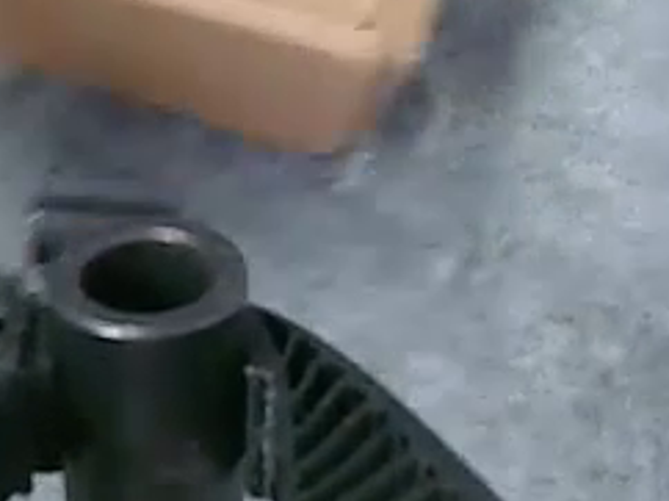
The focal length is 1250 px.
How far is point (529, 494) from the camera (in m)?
0.297
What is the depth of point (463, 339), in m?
0.307
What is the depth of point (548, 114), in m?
0.327
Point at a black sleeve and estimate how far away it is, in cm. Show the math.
Position in the image: (147, 408)
Edges: (62, 403), (247, 395)
Span in the image = sqrt((247 - 62)^2 + (403 - 395)^2) = 185 px
True span ≈ 1.9 cm
Depth = focal length * true span / span in the image = 1250 * 1.9 / 185 = 12.8 cm
